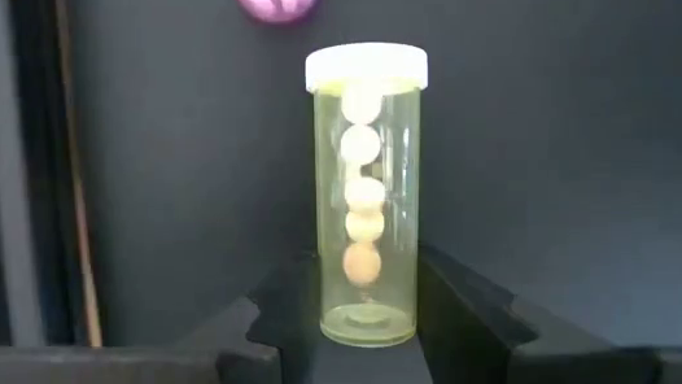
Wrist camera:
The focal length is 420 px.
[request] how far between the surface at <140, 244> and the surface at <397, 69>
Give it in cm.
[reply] 8.0 cm
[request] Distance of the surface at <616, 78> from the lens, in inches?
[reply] 4.5 in
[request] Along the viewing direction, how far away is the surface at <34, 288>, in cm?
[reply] 9.6 cm
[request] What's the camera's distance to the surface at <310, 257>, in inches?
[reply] 3.6 in
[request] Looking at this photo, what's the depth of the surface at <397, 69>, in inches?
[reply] 3.3 in
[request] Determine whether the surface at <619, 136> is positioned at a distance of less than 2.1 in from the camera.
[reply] no
